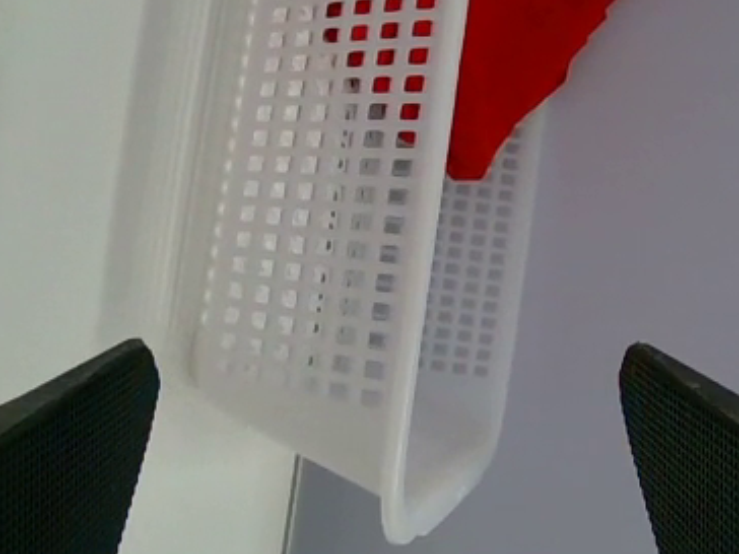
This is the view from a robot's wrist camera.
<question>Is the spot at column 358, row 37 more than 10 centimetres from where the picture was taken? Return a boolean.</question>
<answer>True</answer>
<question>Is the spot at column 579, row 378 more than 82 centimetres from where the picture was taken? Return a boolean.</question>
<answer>False</answer>
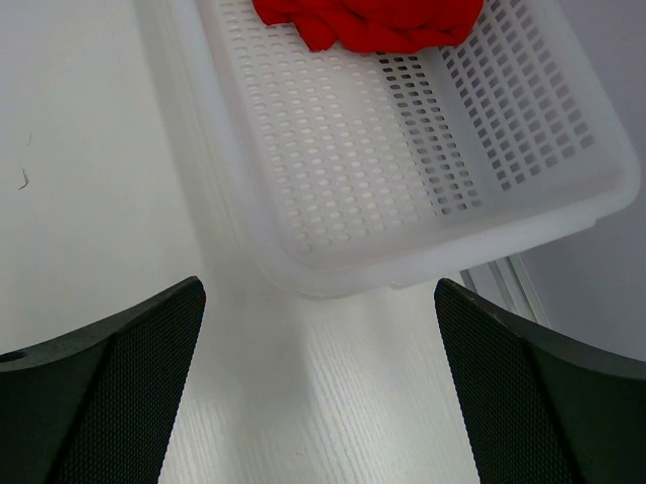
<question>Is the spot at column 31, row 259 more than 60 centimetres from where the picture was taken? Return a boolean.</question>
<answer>False</answer>
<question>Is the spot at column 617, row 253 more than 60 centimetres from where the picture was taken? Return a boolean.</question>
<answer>False</answer>
